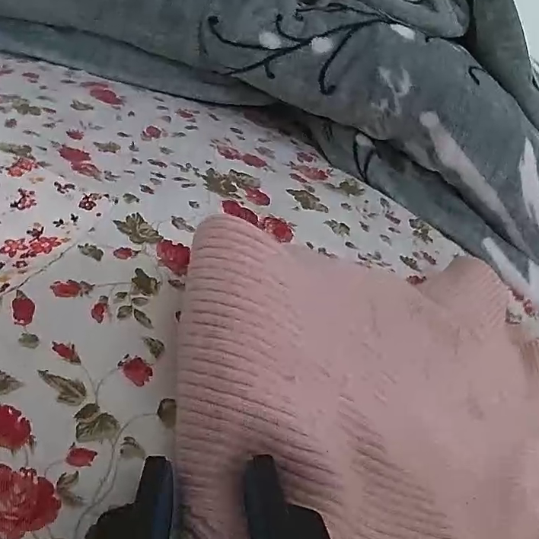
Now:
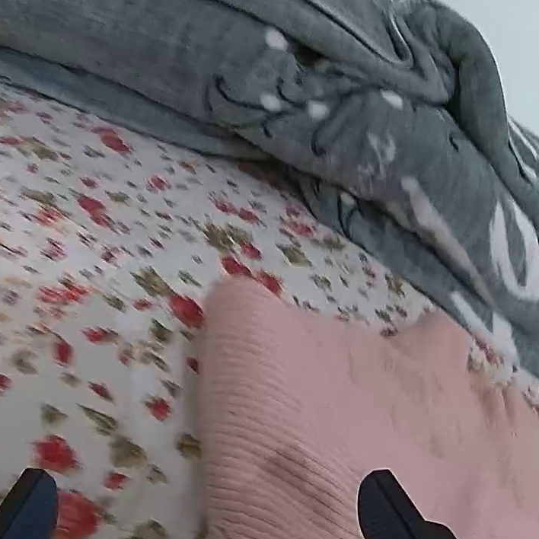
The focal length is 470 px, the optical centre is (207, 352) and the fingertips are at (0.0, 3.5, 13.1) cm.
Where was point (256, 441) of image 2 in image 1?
[234, 403]
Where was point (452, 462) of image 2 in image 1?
[493, 425]
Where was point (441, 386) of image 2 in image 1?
[478, 340]
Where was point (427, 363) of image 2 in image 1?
[461, 314]
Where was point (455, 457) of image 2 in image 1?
[496, 420]
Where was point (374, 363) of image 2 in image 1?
[401, 314]
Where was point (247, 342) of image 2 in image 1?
[228, 286]
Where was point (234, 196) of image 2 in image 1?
[239, 143]
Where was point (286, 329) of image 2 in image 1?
[283, 271]
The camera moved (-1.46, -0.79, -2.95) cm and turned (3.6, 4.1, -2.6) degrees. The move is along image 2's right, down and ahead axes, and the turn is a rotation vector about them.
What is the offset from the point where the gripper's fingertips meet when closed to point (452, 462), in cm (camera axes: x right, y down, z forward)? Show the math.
In image 1: (493, 425)
Lens distortion: too large to triangulate
Estimated depth ~ 21.8 cm
Right of the camera ~ 12.9 cm
Down from the camera ~ 5.8 cm
Offset = (right, down, depth) - fingertips = (12.9, 5.8, 21.8) - (0.0, 3.5, 13.1) = (12.9, 2.3, 8.7) cm
Between the fingers? no
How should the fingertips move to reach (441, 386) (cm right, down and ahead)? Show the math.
In image 1: (478, 340)
Lens distortion: too large to triangulate
Estimated depth ~ 26.2 cm
Right of the camera ~ 14.3 cm
Down from the camera ~ 2.1 cm
Offset = (right, down, depth) - fingertips = (14.3, 2.1, 26.2) - (0.0, 3.5, 13.1) = (14.3, -1.4, 13.1) cm
Between the fingers? no
